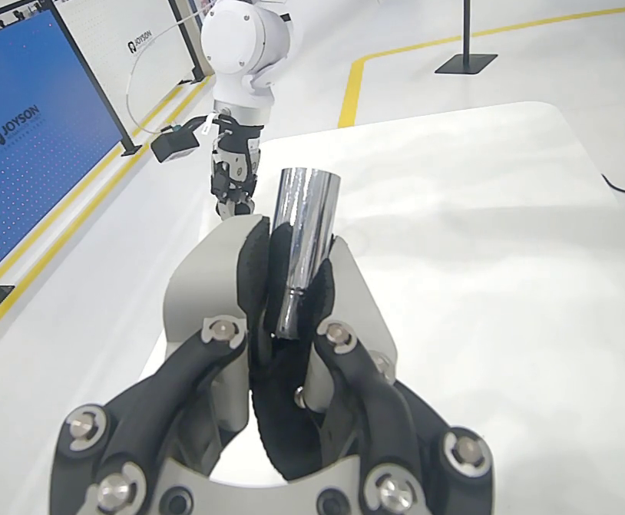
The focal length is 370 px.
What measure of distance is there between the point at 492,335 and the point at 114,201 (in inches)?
92.52

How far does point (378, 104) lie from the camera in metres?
2.31

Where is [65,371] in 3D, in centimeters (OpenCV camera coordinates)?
(-94.3, 44.4, 128.8)

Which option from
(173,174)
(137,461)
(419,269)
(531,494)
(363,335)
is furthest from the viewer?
(173,174)

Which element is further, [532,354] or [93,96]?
[93,96]

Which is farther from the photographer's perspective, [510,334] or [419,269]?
[419,269]

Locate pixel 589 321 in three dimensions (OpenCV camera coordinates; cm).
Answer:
(28.2, 6.5, 40.5)

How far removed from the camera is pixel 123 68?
268.5cm

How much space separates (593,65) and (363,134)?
2046mm

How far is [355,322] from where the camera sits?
0.329 ft

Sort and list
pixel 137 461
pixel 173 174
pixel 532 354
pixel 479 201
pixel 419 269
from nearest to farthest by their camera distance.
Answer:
pixel 137 461 < pixel 532 354 < pixel 419 269 < pixel 479 201 < pixel 173 174

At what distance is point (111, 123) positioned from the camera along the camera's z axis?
2.57m

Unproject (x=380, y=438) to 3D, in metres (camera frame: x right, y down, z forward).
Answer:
(0.013, 0.034, 0.071)

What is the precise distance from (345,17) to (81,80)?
8.734 ft

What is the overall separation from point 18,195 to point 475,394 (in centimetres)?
242.0

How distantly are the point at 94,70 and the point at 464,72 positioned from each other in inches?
99.04

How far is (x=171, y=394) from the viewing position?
76 mm

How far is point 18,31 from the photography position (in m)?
1.82

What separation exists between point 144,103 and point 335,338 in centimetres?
354.1

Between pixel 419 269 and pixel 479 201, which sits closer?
pixel 419 269

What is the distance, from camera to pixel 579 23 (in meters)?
2.48

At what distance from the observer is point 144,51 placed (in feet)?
9.58

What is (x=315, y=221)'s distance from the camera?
114mm
